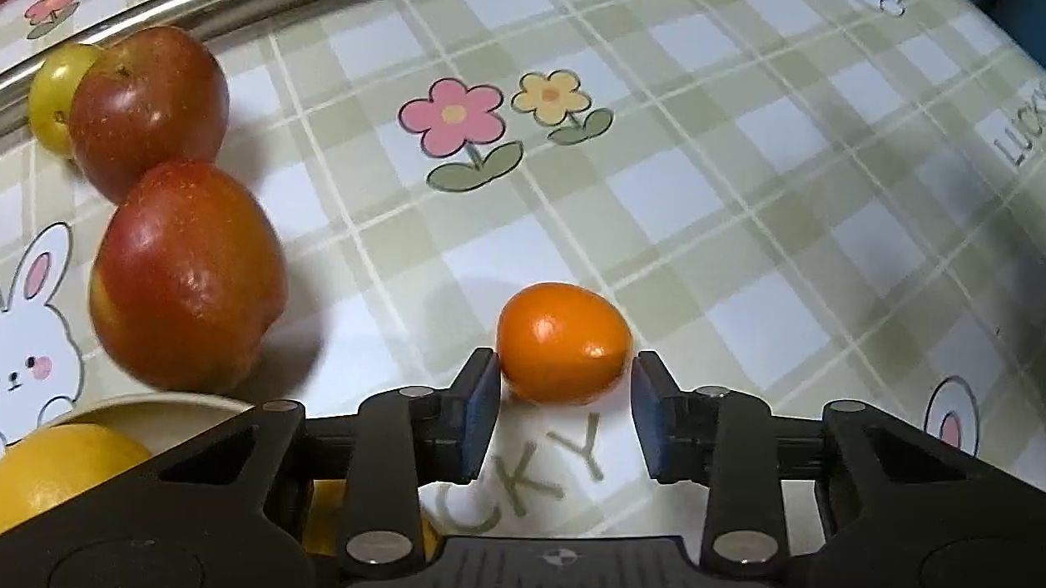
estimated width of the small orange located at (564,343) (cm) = 3.5
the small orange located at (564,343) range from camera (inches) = 6.0
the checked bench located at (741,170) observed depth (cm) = 24.2
